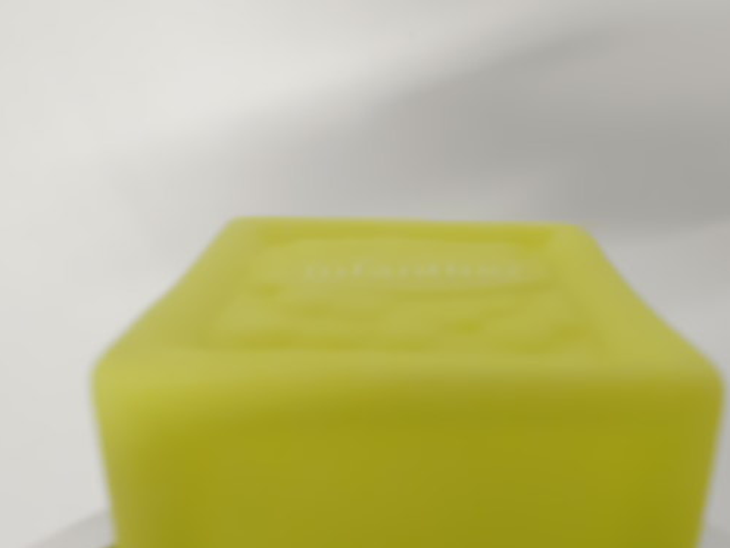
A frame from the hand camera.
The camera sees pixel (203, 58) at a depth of 23.0 centimetres.
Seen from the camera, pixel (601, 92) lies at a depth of 22.5 centimetres.
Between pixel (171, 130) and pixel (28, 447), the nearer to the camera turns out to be pixel (171, 130).
